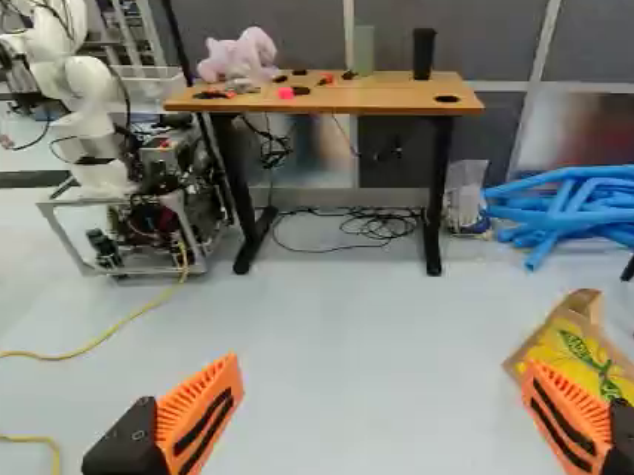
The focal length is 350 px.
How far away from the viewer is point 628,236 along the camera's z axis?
153.9 centimetres

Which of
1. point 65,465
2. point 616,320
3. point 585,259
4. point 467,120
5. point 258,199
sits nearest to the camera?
point 65,465

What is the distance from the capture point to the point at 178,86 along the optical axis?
5.394 feet

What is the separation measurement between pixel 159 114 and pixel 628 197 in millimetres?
2208

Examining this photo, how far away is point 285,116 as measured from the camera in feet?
6.164

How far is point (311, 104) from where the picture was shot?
124.1 cm

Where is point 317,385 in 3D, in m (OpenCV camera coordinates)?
(-0.001, 0.483, 1.117)

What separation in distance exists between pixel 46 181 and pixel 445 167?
2.572 metres

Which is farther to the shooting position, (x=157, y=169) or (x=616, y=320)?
(x=157, y=169)

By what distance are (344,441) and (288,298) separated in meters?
0.672

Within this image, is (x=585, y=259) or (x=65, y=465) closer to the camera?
(x=65, y=465)

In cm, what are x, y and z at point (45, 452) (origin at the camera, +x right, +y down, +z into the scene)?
(-76.2, 60.9, 105.1)

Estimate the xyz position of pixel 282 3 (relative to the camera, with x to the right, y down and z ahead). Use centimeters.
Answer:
(-12.7, -95.8, 166.6)

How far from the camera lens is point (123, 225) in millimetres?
1637

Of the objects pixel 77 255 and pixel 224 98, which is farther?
pixel 77 255

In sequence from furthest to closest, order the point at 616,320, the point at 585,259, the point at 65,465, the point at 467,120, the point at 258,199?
the point at 258,199, the point at 467,120, the point at 585,259, the point at 616,320, the point at 65,465

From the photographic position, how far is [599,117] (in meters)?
1.621

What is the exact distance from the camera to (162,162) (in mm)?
1577

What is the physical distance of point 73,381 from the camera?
4.134 ft

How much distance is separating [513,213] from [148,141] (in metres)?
1.616

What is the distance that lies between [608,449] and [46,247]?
2.372 meters

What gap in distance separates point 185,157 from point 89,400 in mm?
958

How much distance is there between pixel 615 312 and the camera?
3.954ft
